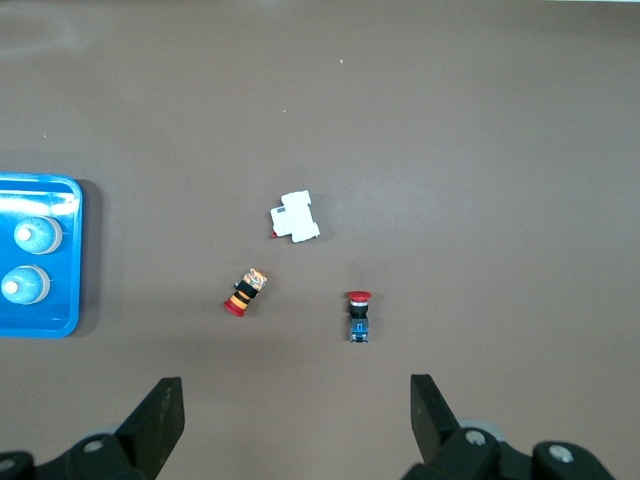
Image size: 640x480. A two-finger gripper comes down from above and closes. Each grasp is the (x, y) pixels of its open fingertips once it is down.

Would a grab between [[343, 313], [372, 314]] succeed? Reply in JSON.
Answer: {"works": true}

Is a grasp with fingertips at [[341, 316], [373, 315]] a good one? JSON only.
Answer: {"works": true}

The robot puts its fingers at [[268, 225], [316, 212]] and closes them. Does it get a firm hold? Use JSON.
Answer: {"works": true}

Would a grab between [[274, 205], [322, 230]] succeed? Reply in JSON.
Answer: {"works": true}

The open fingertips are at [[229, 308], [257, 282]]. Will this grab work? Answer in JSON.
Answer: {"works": false, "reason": "finger_hits_object"}

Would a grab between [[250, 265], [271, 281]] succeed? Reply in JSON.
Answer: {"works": true}

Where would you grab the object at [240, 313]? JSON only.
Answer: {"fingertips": [[233, 281], [261, 299]]}

